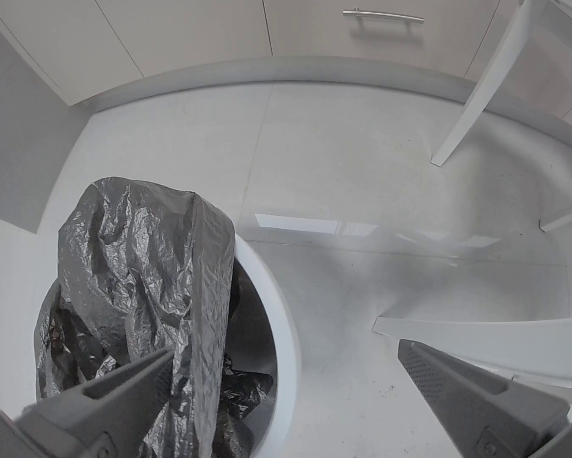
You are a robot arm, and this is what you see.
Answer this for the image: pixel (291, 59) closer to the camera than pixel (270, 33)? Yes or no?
No.
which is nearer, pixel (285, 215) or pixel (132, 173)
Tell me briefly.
Of pixel (285, 215) and pixel (132, 173), the one in front from the camera's view is pixel (285, 215).
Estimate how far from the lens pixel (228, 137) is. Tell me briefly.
The estimated depth of pixel (228, 137) from the camera is 0.499 m.
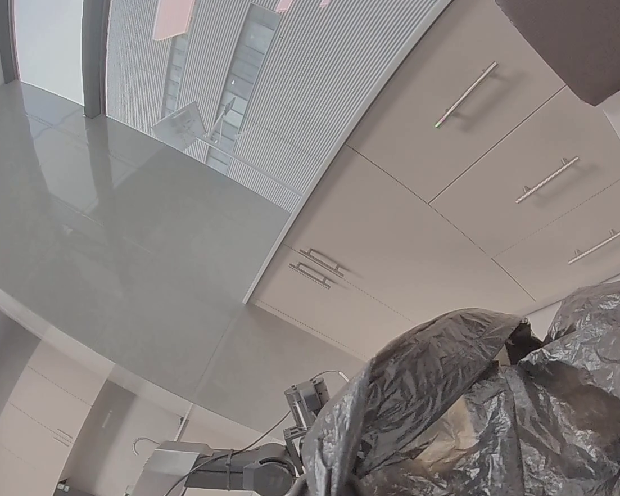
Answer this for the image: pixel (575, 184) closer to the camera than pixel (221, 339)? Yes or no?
Yes.
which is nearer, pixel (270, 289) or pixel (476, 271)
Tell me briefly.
Of pixel (270, 289) and pixel (476, 271), the one in front from the camera's view is pixel (476, 271).
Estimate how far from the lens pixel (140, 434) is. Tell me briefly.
The estimated depth of pixel (140, 434) from the camera is 1.928 m.
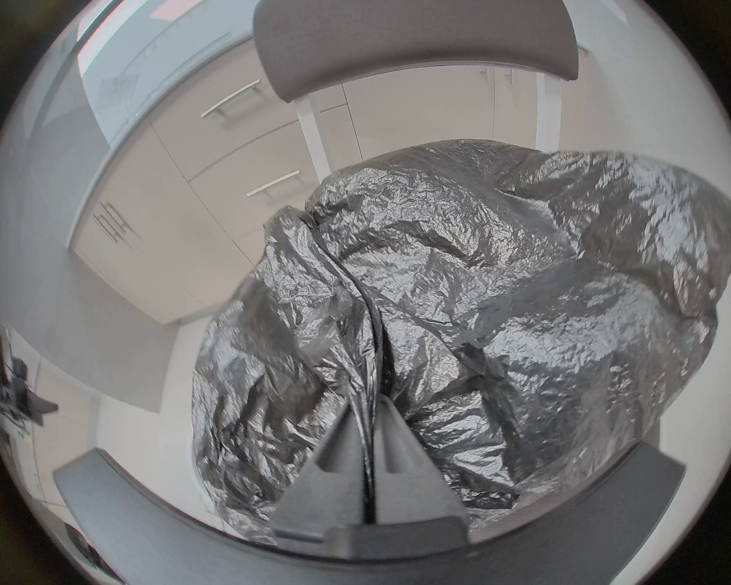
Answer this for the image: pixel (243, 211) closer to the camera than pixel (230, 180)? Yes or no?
No.
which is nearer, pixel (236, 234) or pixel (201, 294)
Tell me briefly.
Of pixel (236, 234) and pixel (201, 294), the one in front from the camera's view is pixel (236, 234).
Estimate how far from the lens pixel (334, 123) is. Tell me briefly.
The estimated depth of pixel (334, 123) from the camera is 0.340 m.
